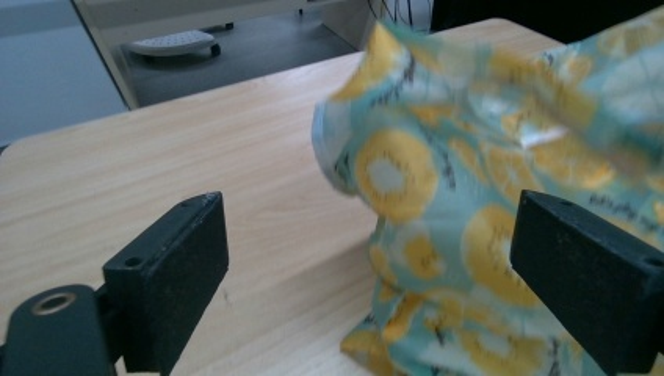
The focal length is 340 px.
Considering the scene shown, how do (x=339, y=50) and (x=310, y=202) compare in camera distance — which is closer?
(x=310, y=202)

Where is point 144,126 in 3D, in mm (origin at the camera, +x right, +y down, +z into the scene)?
(-227, -75, 410)

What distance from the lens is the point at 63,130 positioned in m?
0.404

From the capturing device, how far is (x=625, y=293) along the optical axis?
0.062 m

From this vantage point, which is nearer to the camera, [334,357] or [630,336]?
[630,336]

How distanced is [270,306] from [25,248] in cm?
22.4

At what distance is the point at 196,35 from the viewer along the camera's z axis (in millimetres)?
1688

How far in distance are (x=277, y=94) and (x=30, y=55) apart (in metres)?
1.095

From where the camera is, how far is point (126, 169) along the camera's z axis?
1.175 feet

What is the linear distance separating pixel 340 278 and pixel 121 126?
332 mm

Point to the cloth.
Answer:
[437,218]

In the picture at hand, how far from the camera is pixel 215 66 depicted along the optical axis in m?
1.670

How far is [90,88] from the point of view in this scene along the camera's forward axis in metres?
1.185

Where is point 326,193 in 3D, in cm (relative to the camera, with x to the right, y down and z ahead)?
(-0.6, 0.5, 33.5)

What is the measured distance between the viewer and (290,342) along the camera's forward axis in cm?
23.8

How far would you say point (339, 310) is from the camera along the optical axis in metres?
0.253

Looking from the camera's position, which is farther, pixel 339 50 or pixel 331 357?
pixel 339 50

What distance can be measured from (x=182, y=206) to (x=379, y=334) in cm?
16.5
